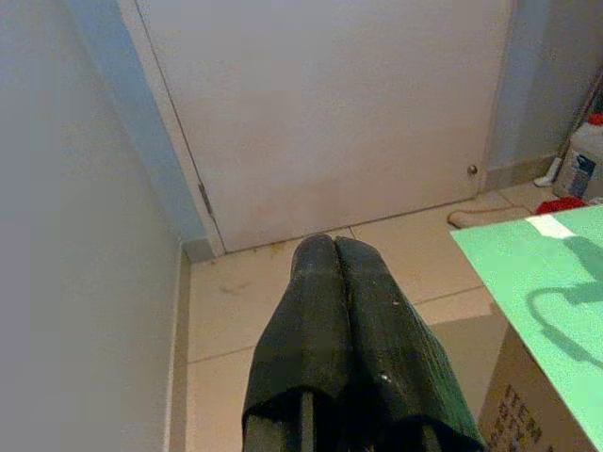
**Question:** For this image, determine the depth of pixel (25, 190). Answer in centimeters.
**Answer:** around 50.7 cm

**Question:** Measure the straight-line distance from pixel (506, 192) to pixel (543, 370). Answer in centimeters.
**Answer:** around 104.5 cm

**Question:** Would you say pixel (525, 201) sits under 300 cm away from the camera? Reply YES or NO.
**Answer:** YES

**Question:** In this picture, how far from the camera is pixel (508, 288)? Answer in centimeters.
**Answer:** around 40.1 cm

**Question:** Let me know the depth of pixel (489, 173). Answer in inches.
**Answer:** around 48.2 in

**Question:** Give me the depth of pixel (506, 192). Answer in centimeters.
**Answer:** around 124.4 cm

